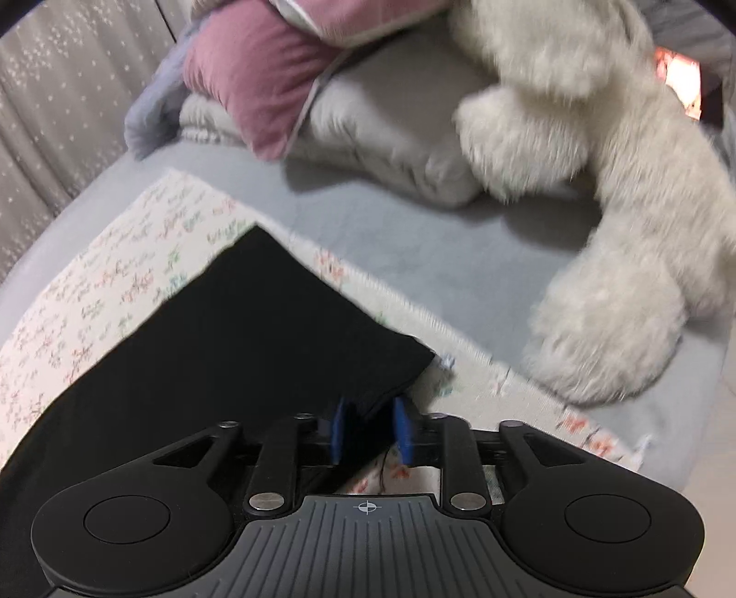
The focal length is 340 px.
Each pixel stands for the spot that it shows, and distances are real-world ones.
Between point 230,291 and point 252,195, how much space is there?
0.500 feet

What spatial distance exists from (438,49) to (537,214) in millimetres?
153

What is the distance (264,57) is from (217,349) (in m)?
0.25

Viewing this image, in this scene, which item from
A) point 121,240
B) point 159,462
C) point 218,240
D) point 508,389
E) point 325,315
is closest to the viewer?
point 159,462

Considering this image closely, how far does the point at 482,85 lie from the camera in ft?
0.62

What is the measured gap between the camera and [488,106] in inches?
6.43

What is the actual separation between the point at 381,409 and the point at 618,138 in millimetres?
191

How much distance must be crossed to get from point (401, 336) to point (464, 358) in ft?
0.13

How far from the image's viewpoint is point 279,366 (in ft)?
0.60

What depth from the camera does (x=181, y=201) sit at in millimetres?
405

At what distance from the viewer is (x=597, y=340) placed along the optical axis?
13.5 centimetres

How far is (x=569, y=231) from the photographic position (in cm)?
21.3

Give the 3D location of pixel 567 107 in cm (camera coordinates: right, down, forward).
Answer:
(10.6, -11.5, 13.8)

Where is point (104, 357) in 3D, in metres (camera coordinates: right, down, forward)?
(-0.254, 0.036, 0.253)

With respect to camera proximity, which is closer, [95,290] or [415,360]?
[415,360]

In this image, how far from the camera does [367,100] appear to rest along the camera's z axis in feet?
0.71

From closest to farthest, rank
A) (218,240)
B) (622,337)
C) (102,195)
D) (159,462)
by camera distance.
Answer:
1. (159,462)
2. (622,337)
3. (218,240)
4. (102,195)

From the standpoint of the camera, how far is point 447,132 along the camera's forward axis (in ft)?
0.65

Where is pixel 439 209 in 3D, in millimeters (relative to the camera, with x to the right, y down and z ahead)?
(53, -87, 257)

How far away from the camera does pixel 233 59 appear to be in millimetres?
240

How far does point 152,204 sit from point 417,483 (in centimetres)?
53.9

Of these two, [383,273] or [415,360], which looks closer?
[415,360]

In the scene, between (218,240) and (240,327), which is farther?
(218,240)
